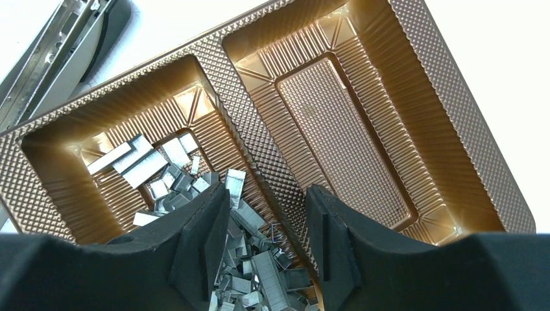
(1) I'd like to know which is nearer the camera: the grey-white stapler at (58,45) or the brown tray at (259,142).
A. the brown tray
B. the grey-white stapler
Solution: A
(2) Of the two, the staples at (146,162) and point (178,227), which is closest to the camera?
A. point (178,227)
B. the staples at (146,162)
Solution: A
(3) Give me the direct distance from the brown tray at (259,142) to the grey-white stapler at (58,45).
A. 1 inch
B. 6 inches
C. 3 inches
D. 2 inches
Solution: B
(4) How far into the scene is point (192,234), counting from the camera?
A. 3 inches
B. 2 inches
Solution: A
